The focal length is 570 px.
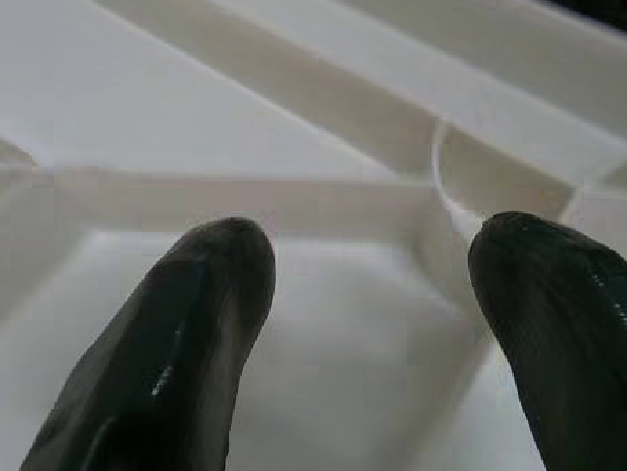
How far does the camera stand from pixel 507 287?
0.085m

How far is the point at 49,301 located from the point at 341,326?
0.072 meters

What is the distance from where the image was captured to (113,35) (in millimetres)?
181

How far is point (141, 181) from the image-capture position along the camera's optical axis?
5.51 inches

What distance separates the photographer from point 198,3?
0.569 ft

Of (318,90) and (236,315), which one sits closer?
(236,315)

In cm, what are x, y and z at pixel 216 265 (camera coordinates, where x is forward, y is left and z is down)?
(7.6, 1.3, 0.4)

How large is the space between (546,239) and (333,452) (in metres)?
0.059

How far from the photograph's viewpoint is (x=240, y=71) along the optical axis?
16.9 cm

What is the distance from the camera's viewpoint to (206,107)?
16.3 centimetres

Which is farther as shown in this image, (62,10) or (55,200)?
(62,10)

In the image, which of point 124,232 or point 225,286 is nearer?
point 225,286

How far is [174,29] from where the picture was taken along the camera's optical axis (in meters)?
0.179

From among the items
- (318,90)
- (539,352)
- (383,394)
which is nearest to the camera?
(539,352)

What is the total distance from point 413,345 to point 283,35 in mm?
100

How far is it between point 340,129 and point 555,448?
10.7cm

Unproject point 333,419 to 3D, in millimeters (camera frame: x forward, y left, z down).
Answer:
(114, -4, 37)

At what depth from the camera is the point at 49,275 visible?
5.43 inches

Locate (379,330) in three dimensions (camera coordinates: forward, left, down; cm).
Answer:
(12.8, -1.5, 2.2)

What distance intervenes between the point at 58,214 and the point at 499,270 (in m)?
0.109

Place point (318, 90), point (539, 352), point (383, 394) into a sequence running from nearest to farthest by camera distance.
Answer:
point (539, 352) → point (383, 394) → point (318, 90)

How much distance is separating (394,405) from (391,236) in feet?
0.139

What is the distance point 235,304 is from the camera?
7.8cm
